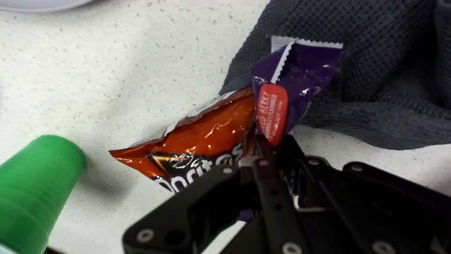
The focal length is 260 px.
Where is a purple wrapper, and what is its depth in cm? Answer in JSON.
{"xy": [304, 77], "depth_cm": 13.8}
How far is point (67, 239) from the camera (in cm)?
40.2
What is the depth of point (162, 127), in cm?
25.9
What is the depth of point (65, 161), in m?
0.260
